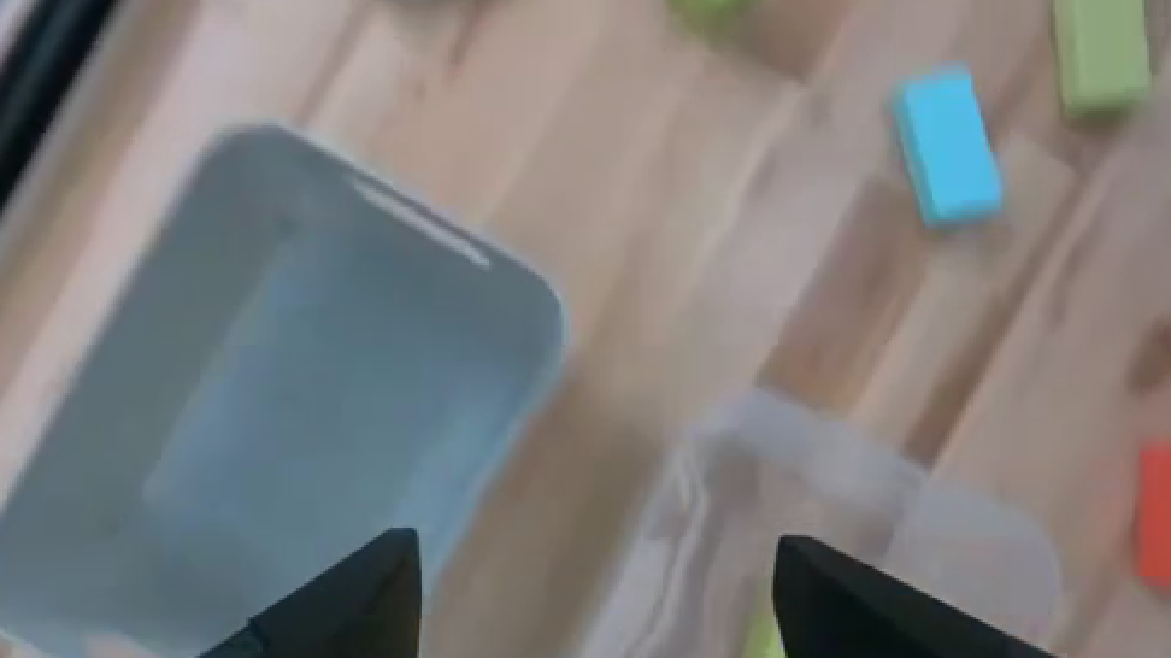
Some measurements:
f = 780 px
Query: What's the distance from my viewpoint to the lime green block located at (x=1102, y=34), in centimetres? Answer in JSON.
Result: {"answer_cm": 32.9}
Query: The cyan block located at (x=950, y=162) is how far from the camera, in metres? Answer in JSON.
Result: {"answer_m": 0.328}
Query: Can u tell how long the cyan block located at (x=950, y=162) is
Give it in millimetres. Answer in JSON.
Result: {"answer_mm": 64}
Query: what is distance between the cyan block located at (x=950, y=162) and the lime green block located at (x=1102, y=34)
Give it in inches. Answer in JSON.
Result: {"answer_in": 3.4}
